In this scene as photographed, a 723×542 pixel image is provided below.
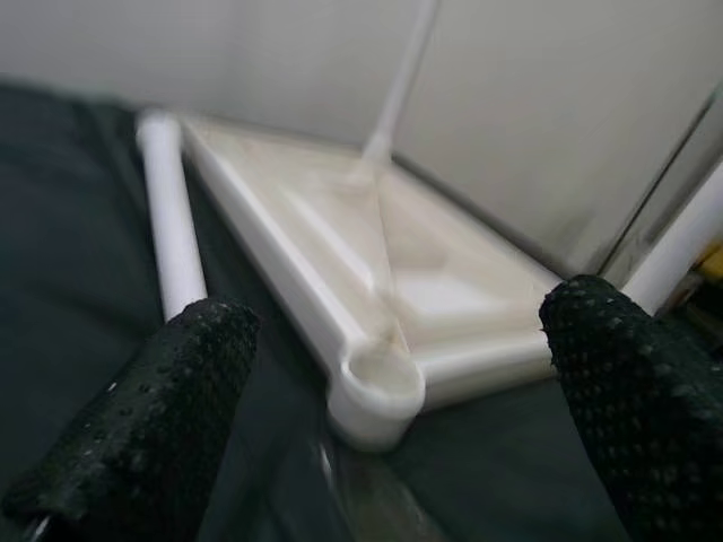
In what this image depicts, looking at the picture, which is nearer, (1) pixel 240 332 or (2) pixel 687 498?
(2) pixel 687 498

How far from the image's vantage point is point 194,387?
6.8 centimetres

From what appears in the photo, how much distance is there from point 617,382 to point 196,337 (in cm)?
6.7

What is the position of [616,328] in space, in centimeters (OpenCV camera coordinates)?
(4.1, 1.0, 7.4)

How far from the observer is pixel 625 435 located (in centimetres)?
7.0

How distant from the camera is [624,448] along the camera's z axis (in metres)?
0.070

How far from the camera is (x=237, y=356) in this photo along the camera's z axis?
89 millimetres

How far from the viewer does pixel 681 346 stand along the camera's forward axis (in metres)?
0.069

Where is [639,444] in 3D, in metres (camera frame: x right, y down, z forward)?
(0.040, 0.026, 0.067)

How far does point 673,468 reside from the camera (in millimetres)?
61

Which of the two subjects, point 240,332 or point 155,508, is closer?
point 155,508

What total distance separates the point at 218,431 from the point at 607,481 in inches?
2.52

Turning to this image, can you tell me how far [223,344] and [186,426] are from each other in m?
0.019

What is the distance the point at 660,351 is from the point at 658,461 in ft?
0.050

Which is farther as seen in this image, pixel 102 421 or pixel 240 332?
pixel 240 332

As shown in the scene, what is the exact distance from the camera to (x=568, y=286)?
0.303ft

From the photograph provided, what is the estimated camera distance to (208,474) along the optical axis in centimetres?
7.2

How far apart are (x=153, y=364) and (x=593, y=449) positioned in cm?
7.3

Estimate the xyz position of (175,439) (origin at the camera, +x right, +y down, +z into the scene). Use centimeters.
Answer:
(-2.6, 2.3, 6.2)

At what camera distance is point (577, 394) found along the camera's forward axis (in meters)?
0.084
